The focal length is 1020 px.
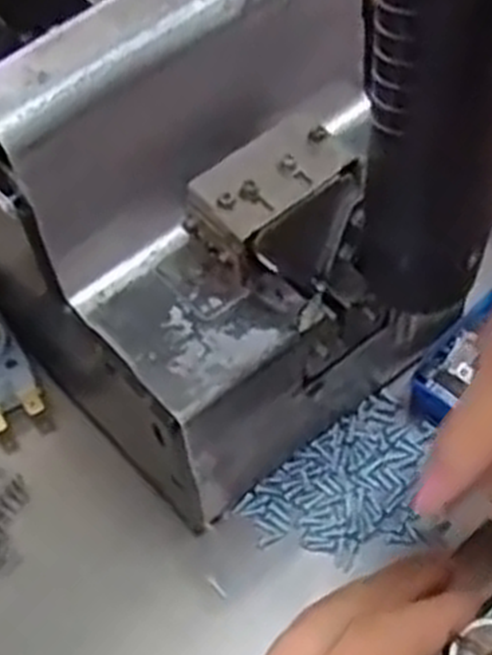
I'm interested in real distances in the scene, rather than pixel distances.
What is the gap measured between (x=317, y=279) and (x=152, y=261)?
4.9 cm

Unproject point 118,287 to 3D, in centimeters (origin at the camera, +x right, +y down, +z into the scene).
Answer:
(-3.8, -1.2, 30.2)

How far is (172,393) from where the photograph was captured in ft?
0.923

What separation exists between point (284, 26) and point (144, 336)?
3.77 inches

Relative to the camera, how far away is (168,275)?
303 mm

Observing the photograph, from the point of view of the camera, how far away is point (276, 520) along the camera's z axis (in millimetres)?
342

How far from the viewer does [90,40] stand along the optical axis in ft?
0.875

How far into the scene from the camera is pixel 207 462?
0.306 meters

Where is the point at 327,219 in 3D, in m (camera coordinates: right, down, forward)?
(0.024, -0.031, 0.301)

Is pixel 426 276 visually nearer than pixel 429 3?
No

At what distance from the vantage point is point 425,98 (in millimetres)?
221

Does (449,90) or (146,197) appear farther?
(146,197)

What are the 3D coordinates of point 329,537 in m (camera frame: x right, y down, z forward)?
(0.028, 0.071, 0.338)

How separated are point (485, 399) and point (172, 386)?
0.088 meters

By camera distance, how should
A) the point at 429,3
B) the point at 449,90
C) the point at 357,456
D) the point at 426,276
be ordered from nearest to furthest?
the point at 429,3 < the point at 449,90 < the point at 426,276 < the point at 357,456

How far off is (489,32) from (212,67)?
4.02 inches

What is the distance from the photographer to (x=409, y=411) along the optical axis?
366 mm

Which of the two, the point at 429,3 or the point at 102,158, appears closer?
the point at 429,3

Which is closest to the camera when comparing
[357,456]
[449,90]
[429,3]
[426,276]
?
[429,3]

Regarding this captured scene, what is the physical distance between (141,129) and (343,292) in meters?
0.075

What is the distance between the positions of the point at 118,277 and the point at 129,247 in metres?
0.010

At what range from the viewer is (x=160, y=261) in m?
0.306

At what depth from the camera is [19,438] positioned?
1.241 feet
